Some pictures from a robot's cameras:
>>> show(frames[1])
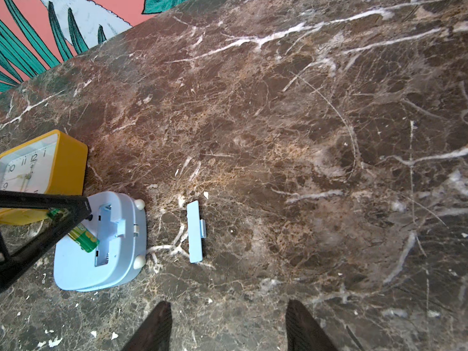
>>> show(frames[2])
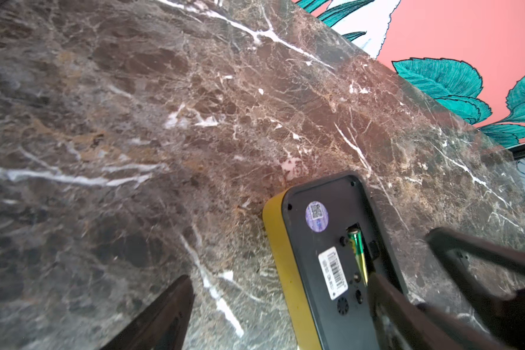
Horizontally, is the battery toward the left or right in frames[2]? Right
